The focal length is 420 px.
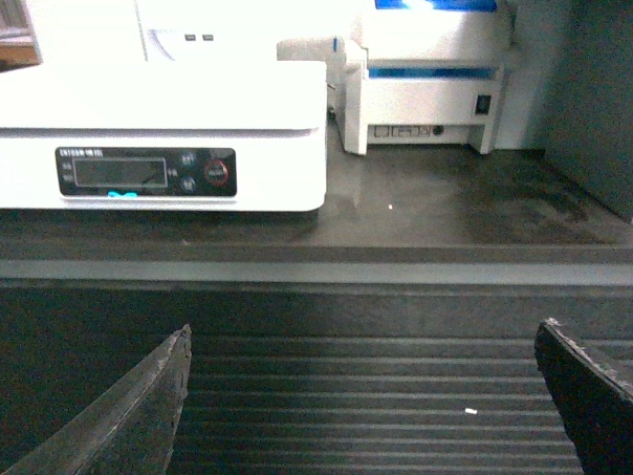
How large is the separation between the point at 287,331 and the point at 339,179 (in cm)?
16.5

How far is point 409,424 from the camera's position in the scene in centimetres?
39.6

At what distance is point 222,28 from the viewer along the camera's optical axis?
568 millimetres

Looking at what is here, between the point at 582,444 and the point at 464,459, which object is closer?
the point at 582,444

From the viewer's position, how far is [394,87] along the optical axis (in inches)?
17.56

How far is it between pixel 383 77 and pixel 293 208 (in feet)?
0.701

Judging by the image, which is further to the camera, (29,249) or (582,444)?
(29,249)

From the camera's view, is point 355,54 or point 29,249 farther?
point 355,54

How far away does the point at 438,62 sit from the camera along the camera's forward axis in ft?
1.433

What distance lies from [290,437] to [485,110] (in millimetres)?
397

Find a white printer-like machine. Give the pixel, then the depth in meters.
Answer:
(428, 80), 0.444 meters

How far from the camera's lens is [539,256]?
31.4 cm

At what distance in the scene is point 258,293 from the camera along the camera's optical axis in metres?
0.330

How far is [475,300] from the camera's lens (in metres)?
0.334

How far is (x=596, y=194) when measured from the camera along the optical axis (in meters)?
0.384

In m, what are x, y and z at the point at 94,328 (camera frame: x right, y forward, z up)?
(-0.182, 0.344, -0.075)

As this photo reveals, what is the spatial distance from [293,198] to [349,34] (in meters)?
0.237

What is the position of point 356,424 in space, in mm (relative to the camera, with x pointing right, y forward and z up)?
(38, 394, -177)
